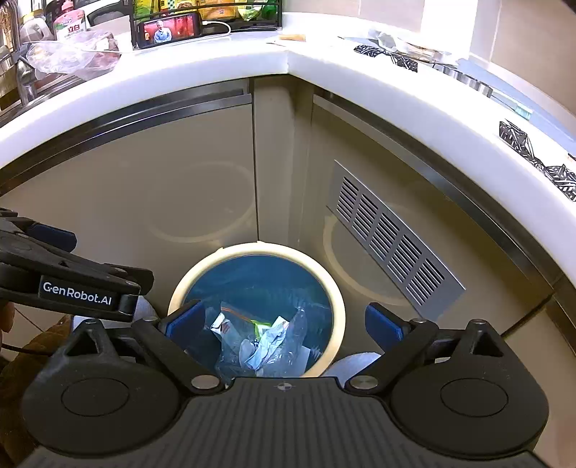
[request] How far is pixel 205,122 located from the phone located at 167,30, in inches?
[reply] approximately 16.7 in
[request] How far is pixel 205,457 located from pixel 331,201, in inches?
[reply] approximately 15.3 in
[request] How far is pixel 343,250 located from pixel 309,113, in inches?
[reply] approximately 8.5 in
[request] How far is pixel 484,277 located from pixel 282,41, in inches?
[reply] approximately 15.4 in
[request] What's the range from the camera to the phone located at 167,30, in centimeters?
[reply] approximately 46.9 cm
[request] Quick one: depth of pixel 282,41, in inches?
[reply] approximately 12.4 in
